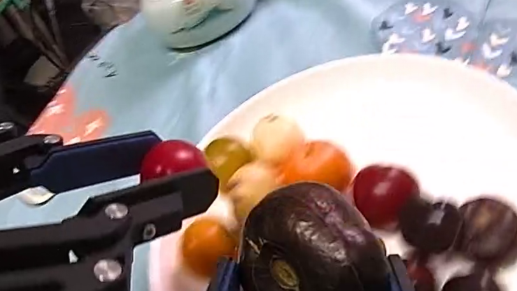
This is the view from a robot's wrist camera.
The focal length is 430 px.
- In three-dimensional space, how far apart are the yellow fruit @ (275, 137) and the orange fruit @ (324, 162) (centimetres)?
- 4.4 cm
